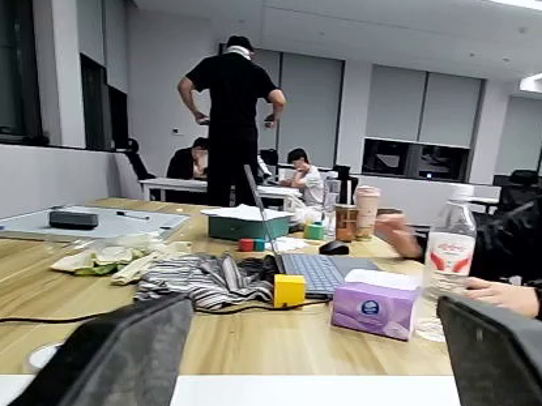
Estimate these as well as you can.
The distance from the camera to point (337,304) is 0.56 meters.
The range offset of point (149,256) beyond point (462,349) is 0.69 meters.
Seen from the camera, point (371,357) lies at a depth of 0.46 meters.
The difference in camera distance, point (341,341) minus point (265,363), is 0.07 meters.
In the real scene, point (341,341) and point (337,304) are separated by 0.06 meters, point to point.
Point (26,242) appears at a camera distance of 0.93 meters.
